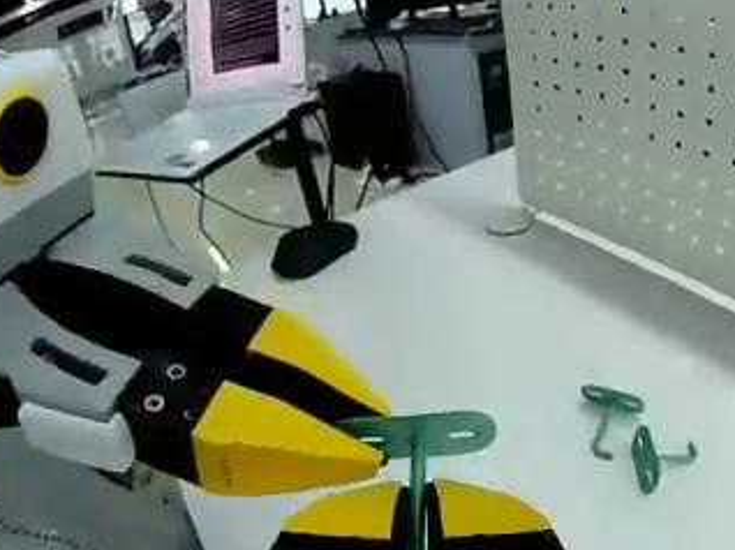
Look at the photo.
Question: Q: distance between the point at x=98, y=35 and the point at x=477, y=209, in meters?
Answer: 6.082 meters

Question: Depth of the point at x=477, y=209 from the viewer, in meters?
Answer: 0.556 meters

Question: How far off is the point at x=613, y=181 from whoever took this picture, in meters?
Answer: 0.395 meters

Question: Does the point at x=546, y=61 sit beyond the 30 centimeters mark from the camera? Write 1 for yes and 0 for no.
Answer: 1

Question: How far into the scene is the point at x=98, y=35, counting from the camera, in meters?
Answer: 4.743 meters

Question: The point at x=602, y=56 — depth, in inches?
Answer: 13.4 inches

